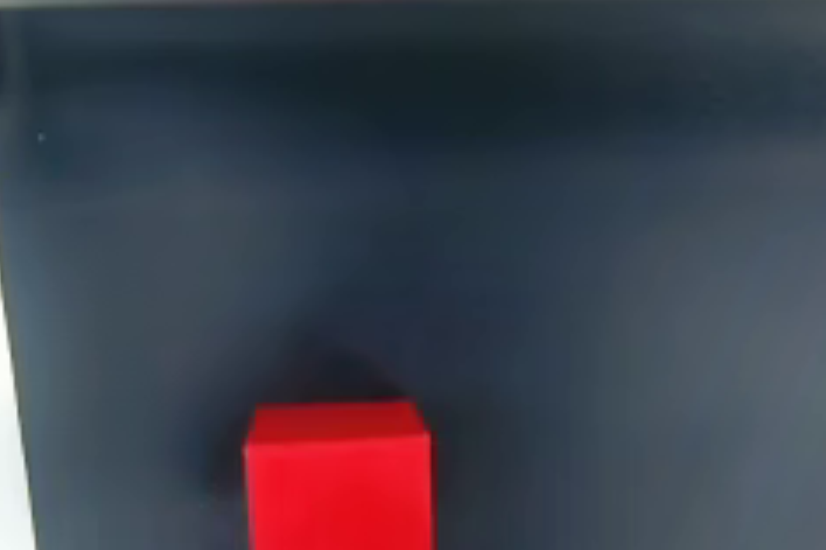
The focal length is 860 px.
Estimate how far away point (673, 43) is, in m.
0.179
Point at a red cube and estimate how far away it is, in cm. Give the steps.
Position in the image: (337, 509)
Opposite edges: (251, 513), (429, 505)
Size in pixels = sqrt((429 - 251)**2 + (513 - 505)**2) = 178 px
Actual size ~ 3.0 cm
Distance = focal length * actual size / size in pixels = 860 * 3.0 / 178 = 14.5 cm
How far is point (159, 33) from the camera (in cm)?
17.1
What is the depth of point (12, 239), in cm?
17.2
